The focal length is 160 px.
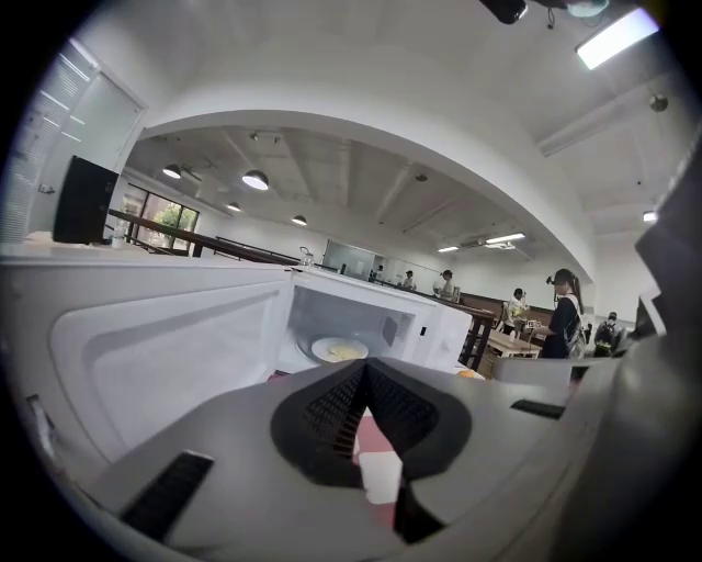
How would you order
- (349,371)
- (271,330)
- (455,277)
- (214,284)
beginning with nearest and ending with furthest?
(349,371) → (214,284) → (271,330) → (455,277)

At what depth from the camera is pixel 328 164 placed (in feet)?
9.830

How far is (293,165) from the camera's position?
10.126 ft

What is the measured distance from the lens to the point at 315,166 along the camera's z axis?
10.219 feet

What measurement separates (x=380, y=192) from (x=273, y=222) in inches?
123.60

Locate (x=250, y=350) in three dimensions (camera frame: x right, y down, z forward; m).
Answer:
(-0.170, 0.115, 0.223)

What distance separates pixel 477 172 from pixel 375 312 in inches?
59.34

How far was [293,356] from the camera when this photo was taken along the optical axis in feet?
1.169

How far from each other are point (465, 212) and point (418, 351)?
13.445ft

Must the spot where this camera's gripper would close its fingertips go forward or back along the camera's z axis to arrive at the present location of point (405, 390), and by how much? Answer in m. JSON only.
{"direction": "back", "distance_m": 0.040}

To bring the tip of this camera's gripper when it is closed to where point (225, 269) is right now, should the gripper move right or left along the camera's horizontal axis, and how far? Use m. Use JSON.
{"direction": "left", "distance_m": 0.132}

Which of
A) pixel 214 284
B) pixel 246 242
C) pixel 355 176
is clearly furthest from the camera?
pixel 246 242

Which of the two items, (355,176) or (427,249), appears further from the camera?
(427,249)

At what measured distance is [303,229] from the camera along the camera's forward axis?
4.560m

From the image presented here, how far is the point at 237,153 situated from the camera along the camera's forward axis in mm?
2585

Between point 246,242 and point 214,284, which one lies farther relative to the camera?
point 246,242

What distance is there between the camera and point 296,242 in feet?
14.874

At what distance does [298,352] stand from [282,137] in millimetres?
3549

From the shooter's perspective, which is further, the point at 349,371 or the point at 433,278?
the point at 433,278

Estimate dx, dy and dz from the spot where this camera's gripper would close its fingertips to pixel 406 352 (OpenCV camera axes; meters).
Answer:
(0.105, 0.123, 0.254)

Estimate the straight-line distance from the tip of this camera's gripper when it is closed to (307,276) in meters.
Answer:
0.246

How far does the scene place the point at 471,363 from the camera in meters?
1.340

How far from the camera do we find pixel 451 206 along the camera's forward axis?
3287mm

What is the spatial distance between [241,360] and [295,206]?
5174 mm

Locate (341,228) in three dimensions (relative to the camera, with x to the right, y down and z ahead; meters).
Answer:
(-0.486, -1.441, 4.700)

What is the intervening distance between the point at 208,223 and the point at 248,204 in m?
1.522

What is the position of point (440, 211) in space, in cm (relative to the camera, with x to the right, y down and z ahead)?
(196.1, -160.5, 358.2)
